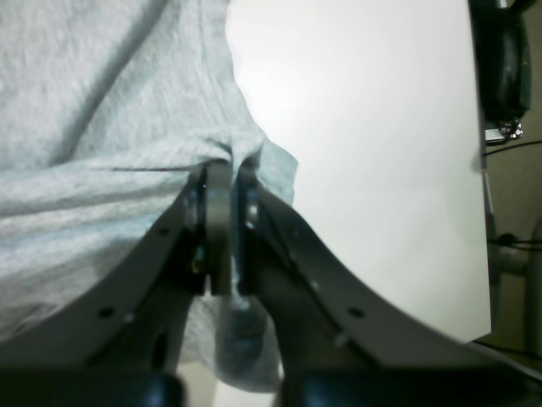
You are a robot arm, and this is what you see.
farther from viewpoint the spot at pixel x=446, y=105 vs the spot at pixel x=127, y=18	the spot at pixel x=446, y=105
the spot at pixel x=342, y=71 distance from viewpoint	23 centimeters
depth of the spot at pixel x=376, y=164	25 centimeters
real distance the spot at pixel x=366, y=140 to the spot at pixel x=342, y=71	5 centimeters
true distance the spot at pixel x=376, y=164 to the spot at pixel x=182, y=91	16 centimeters
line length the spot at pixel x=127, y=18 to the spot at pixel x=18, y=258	12 centimeters
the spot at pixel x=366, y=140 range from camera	24 centimeters
